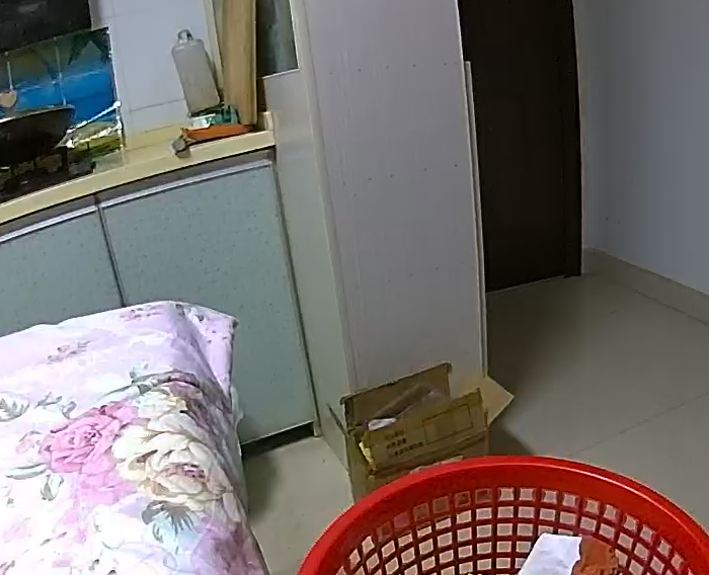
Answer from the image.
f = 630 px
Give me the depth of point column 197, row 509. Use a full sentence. The range from the camera to point column 197, row 509 is 0.31 meters.
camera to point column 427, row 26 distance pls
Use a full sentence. In this image, the depth of point column 427, row 26 is roughly 1.08 meters.
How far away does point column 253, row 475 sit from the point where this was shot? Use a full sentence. Relative to the camera, point column 253, row 475 sits at a depth of 1.42 meters.
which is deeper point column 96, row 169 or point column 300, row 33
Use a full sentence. Looking at point column 96, row 169 and point column 300, row 33, the one further back is point column 96, row 169.
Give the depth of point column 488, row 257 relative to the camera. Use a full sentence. Along the camera's viewing axis, point column 488, row 257 is 2.35 meters out.
